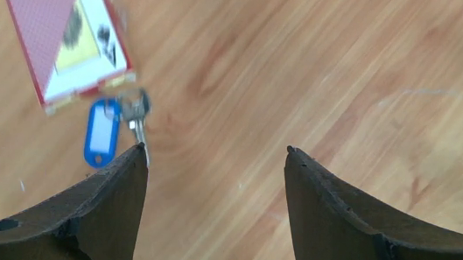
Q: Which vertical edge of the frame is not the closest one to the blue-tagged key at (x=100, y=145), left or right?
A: right
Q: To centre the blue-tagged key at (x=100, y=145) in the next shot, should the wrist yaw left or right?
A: left
